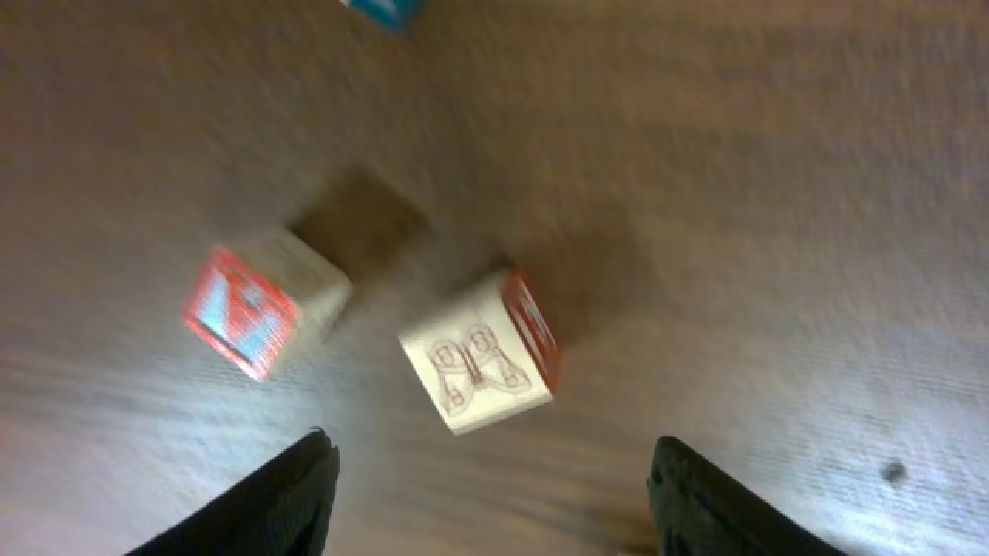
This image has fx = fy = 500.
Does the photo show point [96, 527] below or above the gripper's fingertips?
below
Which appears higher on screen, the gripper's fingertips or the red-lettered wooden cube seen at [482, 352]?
the red-lettered wooden cube seen at [482, 352]
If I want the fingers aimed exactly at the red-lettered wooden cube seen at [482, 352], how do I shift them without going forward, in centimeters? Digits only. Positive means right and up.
-0.2, 0.1
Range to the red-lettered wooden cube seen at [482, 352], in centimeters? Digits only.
12.7
